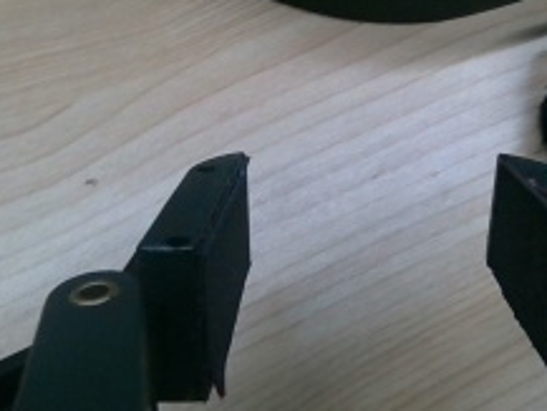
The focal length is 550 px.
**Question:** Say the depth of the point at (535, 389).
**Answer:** 11.4 centimeters.

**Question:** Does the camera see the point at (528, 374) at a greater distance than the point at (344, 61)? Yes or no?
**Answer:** No.

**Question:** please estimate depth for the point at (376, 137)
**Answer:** 14.0 centimeters.

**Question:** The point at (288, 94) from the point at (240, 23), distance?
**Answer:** 2.9 centimeters.

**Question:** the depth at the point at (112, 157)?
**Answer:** 14.2 centimeters.

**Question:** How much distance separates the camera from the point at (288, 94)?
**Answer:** 14.7 centimeters.

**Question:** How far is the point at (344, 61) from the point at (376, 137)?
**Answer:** 2.6 centimeters.

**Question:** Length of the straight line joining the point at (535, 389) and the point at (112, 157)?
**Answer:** 11.3 centimeters.

